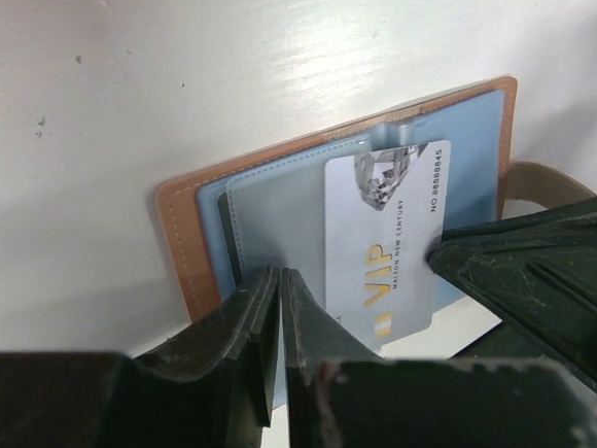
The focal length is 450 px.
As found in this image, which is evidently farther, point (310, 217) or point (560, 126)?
point (560, 126)

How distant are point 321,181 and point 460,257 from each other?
67 millimetres

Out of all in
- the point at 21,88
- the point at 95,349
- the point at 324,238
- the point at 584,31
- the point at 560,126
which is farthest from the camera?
the point at 560,126

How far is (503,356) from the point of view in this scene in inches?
11.93

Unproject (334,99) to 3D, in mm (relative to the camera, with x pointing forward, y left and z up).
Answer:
(146, -12, 41)

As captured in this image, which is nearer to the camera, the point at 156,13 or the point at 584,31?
the point at 156,13

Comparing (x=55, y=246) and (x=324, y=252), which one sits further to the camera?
(x=324, y=252)

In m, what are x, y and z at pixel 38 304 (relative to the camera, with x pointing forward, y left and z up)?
(0.121, 0.071, -0.022)

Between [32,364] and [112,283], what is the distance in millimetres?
104

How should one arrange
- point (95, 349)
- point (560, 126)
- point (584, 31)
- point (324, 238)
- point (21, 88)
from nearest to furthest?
point (21, 88), point (95, 349), point (324, 238), point (584, 31), point (560, 126)

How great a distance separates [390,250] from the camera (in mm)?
179

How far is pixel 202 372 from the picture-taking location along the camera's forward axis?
0.202ft

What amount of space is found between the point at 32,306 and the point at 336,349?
0.292ft

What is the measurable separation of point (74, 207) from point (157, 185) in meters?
0.022

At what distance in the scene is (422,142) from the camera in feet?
0.558

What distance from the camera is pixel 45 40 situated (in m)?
0.098

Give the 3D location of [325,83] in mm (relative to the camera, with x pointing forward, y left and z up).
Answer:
(143, -9, 45)

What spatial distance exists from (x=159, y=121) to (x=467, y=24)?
0.392 feet

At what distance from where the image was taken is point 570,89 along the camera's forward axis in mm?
219

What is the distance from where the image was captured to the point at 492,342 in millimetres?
287

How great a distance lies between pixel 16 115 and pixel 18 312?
2.09 inches

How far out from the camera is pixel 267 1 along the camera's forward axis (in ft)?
0.399

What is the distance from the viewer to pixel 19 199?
4.24 inches
